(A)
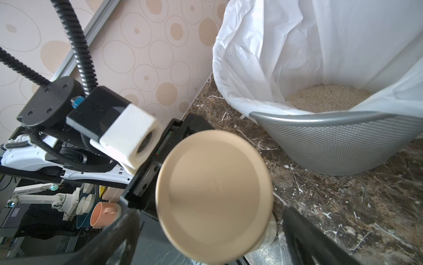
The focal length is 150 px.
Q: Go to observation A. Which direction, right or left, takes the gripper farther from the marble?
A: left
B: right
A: A: left
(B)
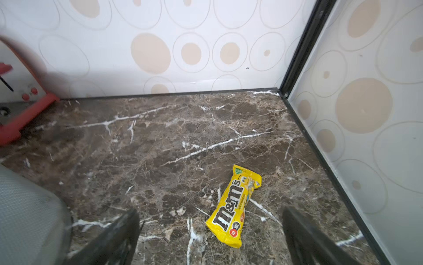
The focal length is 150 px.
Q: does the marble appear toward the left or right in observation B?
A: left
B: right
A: A: left
